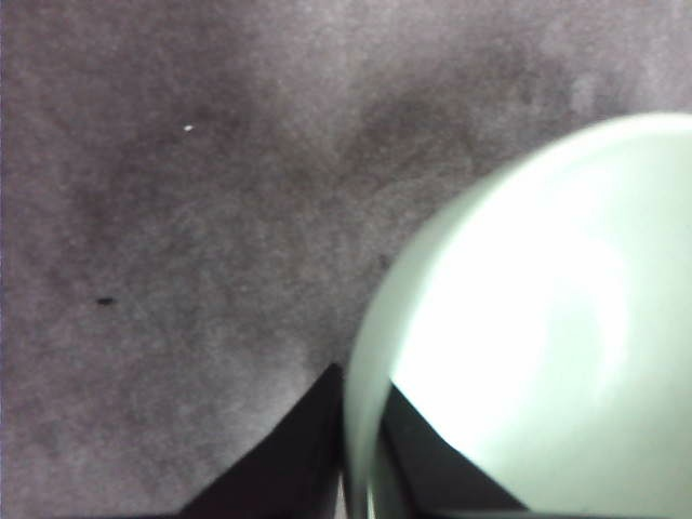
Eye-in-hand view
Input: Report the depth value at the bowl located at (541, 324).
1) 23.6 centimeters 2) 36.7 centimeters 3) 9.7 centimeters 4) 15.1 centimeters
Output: 4) 15.1 centimeters
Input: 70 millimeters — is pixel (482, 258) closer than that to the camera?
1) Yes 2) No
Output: 2) No
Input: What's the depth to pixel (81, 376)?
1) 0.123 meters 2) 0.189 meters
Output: 1) 0.123 meters
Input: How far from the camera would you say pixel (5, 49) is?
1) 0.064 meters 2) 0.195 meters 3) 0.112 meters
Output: 3) 0.112 meters
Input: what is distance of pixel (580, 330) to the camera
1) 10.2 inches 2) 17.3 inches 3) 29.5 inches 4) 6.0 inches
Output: 4) 6.0 inches
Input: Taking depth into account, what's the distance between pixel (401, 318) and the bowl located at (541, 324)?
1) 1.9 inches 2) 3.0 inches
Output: 2) 3.0 inches
